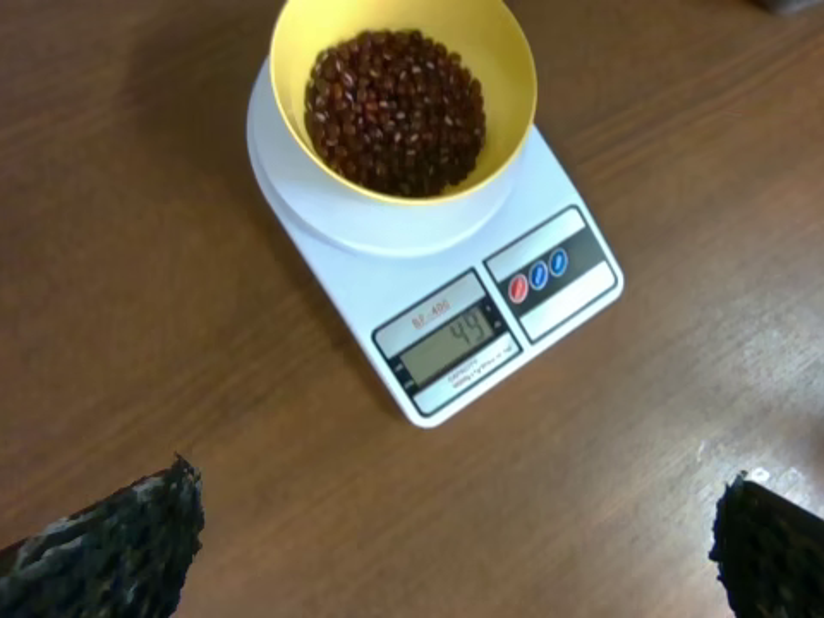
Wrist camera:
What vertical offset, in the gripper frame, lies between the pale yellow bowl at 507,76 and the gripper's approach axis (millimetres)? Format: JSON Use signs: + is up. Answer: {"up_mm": 55}
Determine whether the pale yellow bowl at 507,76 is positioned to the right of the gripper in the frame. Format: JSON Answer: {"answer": true}
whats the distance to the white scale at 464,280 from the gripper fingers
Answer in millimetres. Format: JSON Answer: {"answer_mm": 218}
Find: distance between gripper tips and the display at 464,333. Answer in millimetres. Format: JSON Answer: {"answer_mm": 214}
